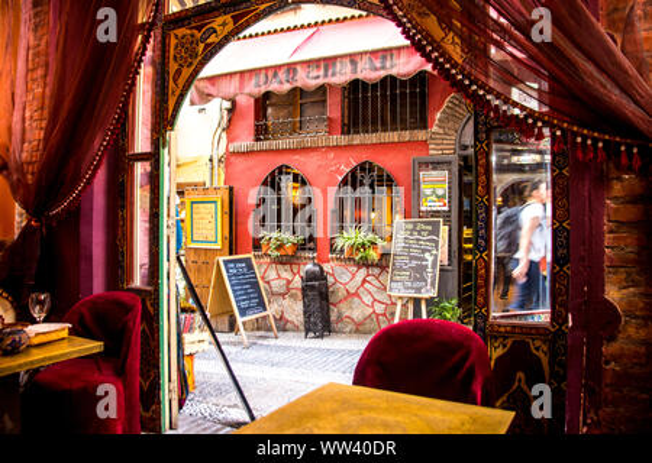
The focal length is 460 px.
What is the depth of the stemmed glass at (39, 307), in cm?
280.3
